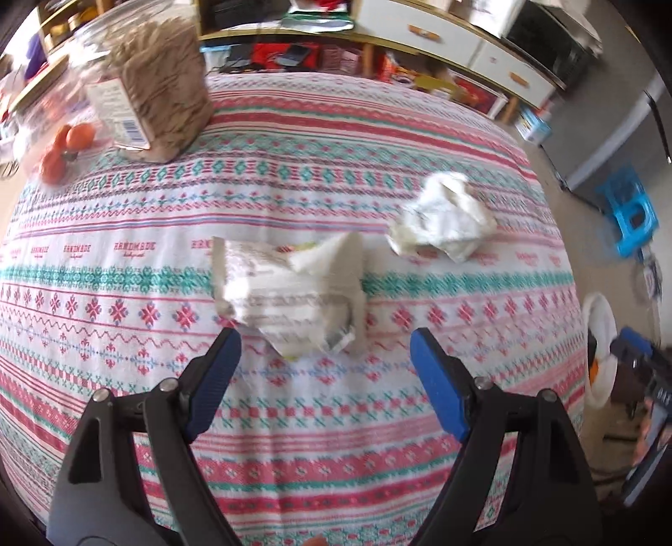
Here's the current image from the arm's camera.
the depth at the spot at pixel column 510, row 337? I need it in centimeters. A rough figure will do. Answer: 17 centimeters.
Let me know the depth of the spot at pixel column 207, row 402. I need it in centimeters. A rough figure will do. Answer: 7 centimeters.
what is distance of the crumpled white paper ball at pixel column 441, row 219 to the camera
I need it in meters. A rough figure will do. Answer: 0.15 meters.
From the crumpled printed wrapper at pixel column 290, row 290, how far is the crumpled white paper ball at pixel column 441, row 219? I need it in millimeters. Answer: 106 millimeters.
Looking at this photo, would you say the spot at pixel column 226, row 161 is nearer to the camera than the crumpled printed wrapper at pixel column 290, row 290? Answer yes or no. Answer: No.
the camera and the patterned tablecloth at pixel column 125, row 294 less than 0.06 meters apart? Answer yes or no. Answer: No.
